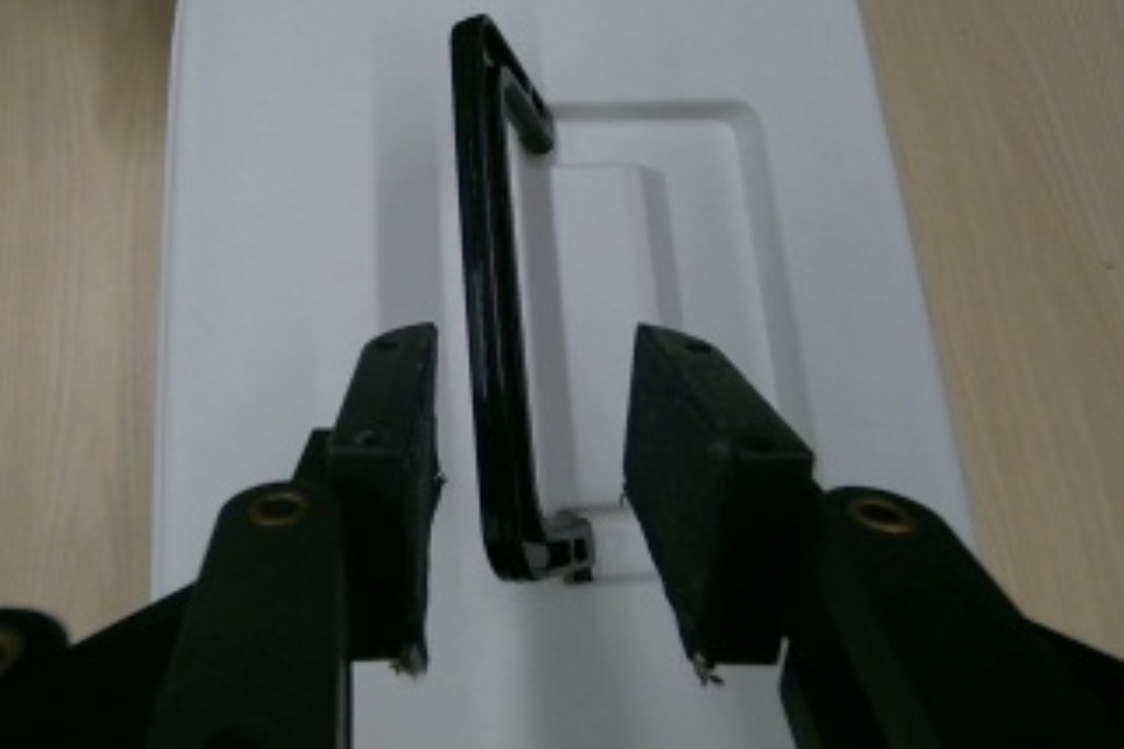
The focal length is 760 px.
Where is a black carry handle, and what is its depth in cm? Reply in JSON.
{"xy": [498, 281], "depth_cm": 13.6}
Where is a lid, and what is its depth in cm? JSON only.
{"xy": [842, 173], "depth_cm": 18.6}
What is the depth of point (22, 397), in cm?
30.5
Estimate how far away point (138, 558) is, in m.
0.29
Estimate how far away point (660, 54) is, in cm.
19.3
